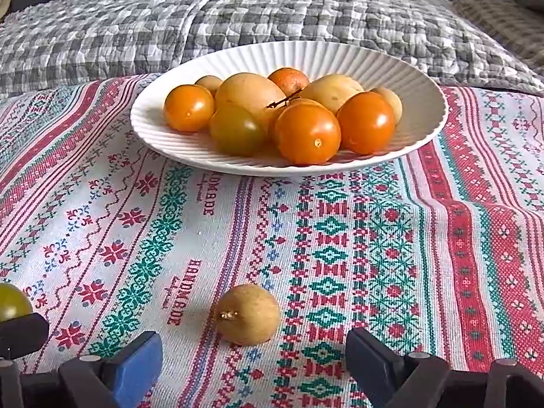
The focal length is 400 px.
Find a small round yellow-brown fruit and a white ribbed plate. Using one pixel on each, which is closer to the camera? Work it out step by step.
Small round yellow-brown fruit: pixel (248, 310), depth ~ 15.0 cm
White ribbed plate: pixel (374, 68), depth ~ 28.6 cm
Compare the depths: 15.0 < 28.6
Closer: small round yellow-brown fruit
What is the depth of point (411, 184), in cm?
22.9
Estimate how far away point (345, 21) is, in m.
0.338
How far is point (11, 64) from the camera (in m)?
0.407
